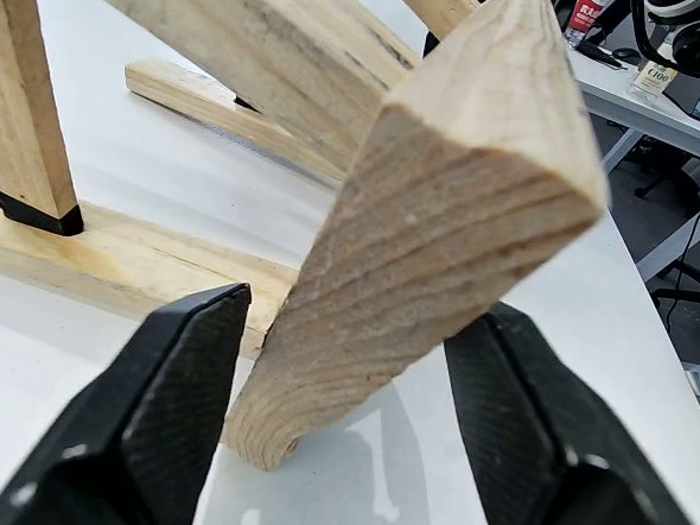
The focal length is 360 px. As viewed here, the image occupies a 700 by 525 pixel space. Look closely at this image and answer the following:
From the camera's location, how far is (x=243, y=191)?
0.783 ft

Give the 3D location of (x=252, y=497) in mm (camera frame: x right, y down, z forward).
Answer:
(-34, 81, 122)

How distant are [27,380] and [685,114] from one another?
1.216m

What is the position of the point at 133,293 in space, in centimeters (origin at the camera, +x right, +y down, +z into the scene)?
(-8.6, 1.3, 14.3)

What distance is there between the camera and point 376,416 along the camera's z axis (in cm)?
15.7

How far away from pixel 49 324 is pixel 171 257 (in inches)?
2.07

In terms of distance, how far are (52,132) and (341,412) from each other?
0.135 m

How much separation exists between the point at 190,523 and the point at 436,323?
61 millimetres

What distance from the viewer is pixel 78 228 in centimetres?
15.2

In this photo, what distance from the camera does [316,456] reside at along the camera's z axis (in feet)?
0.450

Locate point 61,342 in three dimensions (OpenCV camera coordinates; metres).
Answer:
(-0.113, 0.032, 0.140)

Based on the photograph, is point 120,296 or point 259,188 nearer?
point 120,296

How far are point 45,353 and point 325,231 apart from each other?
138mm

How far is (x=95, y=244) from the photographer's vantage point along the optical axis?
151 mm

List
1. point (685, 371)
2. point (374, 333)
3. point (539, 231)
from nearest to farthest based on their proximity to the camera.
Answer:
point (539, 231), point (374, 333), point (685, 371)

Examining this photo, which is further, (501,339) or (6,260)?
(6,260)

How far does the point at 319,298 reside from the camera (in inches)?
2.83

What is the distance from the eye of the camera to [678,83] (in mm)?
899

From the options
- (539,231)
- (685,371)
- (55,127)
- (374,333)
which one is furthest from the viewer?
(685,371)

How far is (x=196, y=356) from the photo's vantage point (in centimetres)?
6.9

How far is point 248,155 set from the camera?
27.1cm

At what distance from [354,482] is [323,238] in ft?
0.370

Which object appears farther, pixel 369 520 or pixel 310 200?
pixel 310 200
